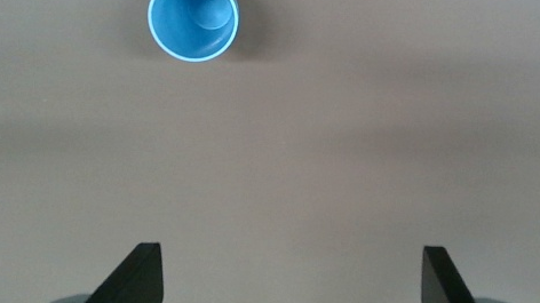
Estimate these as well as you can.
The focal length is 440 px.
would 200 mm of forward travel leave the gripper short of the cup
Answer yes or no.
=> yes
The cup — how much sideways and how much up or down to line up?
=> 132 mm to the left; 115 mm up
